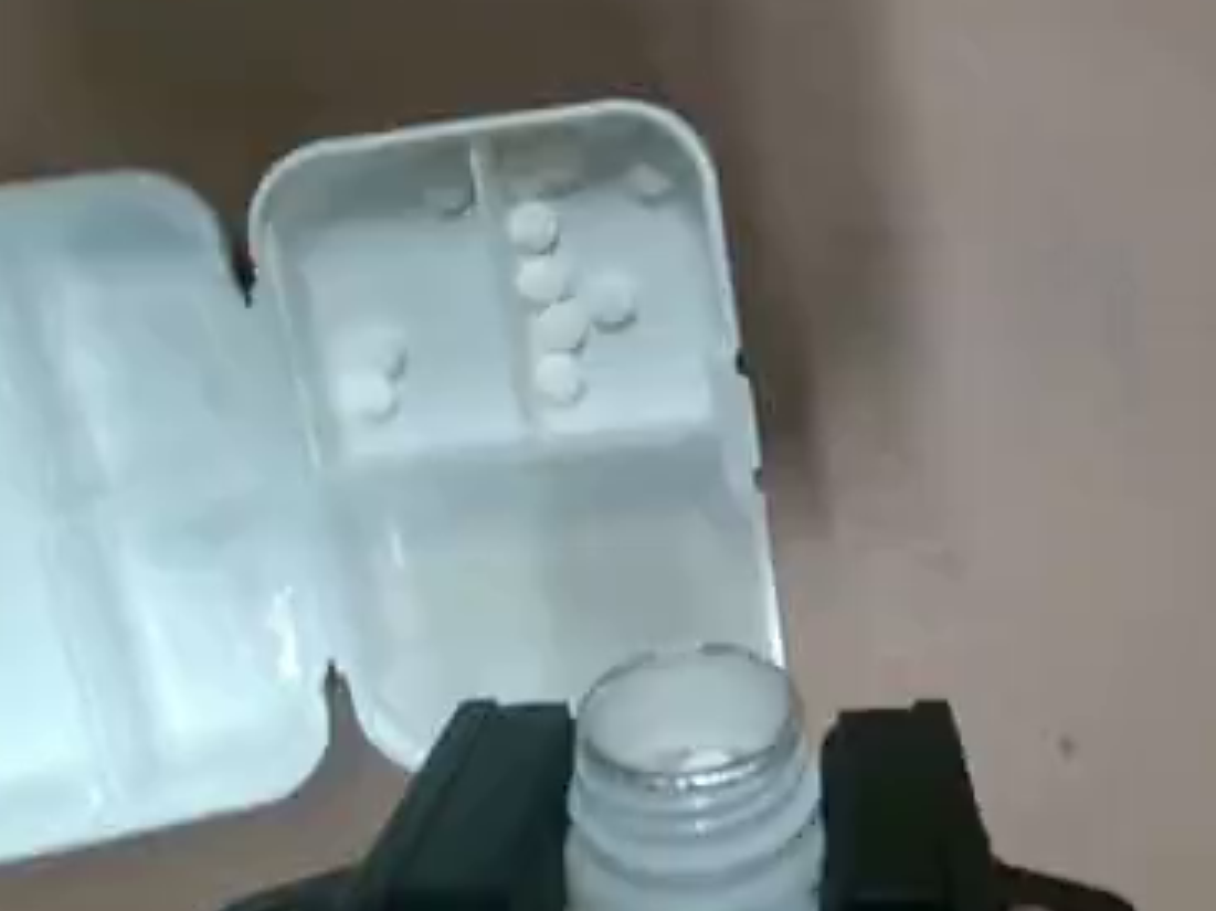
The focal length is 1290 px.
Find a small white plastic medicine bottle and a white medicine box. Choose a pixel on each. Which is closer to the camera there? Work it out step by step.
Small white plastic medicine bottle: at (697, 846), depth ≈ 12.0 cm
White medicine box: at (87, 498), depth ≈ 20.8 cm
Comparison: 12.0 < 20.8
Closer to the camera: small white plastic medicine bottle
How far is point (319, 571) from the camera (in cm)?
21.4
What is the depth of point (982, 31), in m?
0.217
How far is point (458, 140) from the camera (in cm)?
19.8
